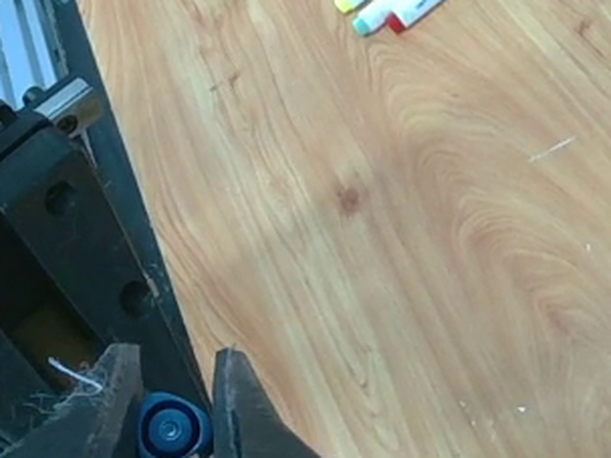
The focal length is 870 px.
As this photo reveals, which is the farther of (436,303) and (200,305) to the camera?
(200,305)

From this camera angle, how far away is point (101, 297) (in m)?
0.196

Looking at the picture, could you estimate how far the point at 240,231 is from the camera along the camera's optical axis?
0.492 meters

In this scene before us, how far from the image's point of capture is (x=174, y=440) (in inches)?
5.25

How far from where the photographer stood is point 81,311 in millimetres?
193

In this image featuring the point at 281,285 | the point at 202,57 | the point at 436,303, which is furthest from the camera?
the point at 202,57

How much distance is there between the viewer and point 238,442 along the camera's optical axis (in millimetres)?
98

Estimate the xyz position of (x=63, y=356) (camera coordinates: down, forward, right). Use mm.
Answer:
(31, 205, -59)

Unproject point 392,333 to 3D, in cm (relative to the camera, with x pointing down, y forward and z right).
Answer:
(5.0, 42.1, 4.0)

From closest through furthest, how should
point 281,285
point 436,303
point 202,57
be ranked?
point 436,303 → point 281,285 → point 202,57

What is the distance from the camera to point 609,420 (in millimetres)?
359

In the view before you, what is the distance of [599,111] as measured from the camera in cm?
41.6

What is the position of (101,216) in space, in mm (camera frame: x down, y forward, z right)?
(-3, 190, -46)

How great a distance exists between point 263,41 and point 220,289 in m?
0.163

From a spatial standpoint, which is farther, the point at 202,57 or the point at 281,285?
the point at 202,57

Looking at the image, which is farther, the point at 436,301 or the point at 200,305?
the point at 200,305

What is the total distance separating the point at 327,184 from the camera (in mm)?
476

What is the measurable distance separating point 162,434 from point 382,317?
301 millimetres

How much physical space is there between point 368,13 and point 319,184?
10.2cm

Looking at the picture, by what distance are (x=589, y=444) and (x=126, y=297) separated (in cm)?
23.4

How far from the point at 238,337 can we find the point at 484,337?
0.133 meters

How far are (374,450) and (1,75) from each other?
17.63 inches

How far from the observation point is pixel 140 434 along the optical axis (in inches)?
4.87
